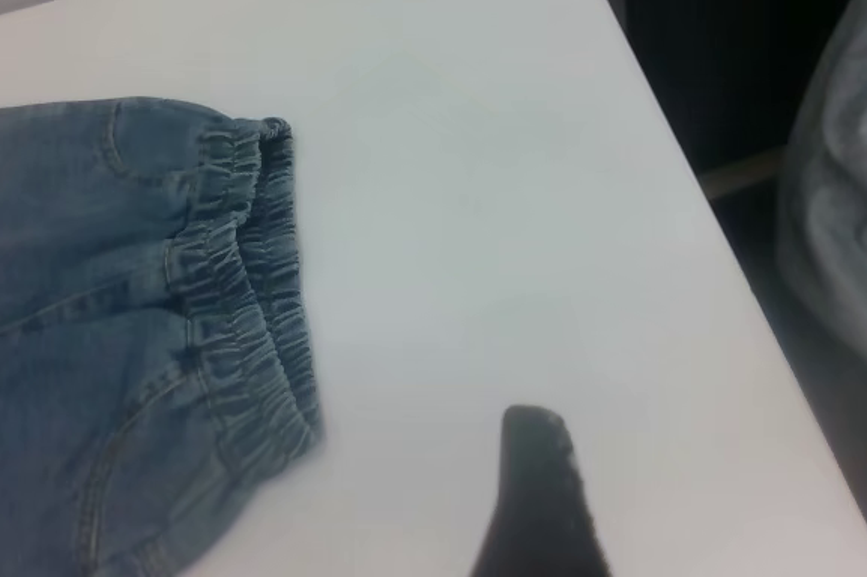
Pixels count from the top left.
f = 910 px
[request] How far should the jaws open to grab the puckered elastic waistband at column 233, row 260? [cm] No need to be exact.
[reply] 6 cm
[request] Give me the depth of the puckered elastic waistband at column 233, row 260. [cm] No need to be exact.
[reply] 52 cm
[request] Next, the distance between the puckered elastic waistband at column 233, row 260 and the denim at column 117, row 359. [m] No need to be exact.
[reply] 0.08 m
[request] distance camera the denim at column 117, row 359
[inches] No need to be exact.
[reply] 19 in
